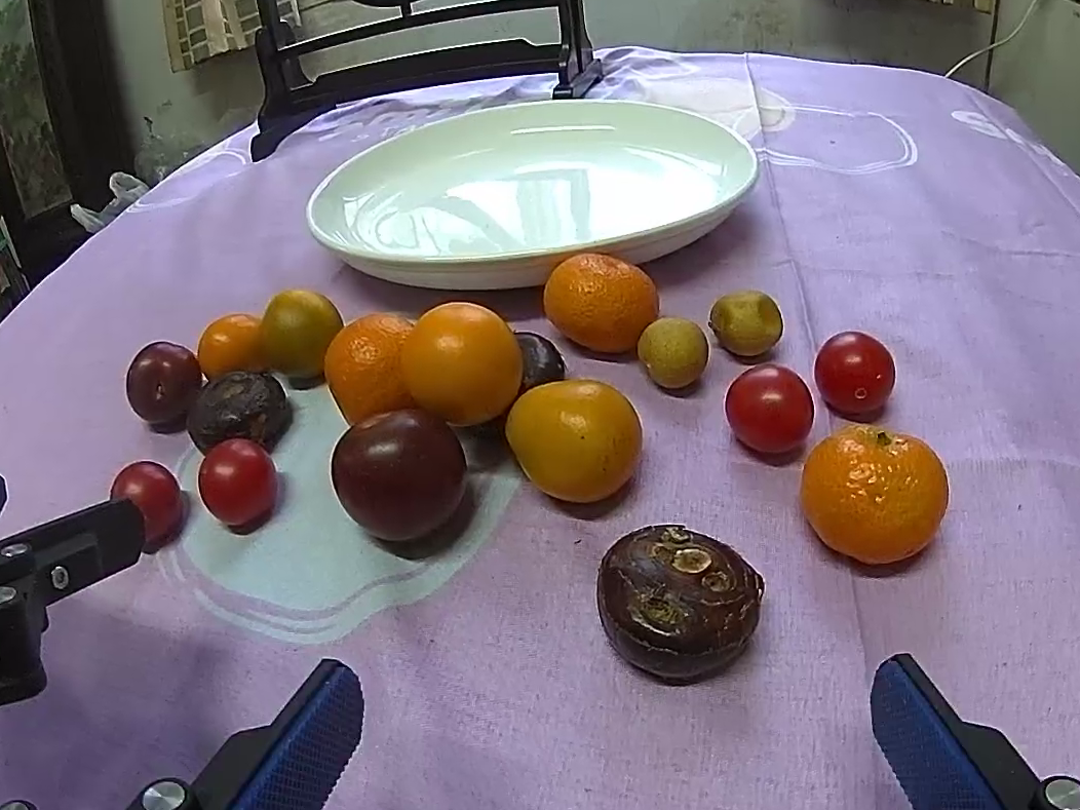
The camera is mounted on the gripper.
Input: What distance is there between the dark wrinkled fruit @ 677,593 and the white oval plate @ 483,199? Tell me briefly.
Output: About 29.7 centimetres.
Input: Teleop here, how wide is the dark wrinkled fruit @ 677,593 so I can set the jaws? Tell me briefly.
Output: I'd put it at 4.0 centimetres.
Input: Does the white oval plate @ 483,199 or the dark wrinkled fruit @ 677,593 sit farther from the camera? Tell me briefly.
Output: The white oval plate lies farther out.
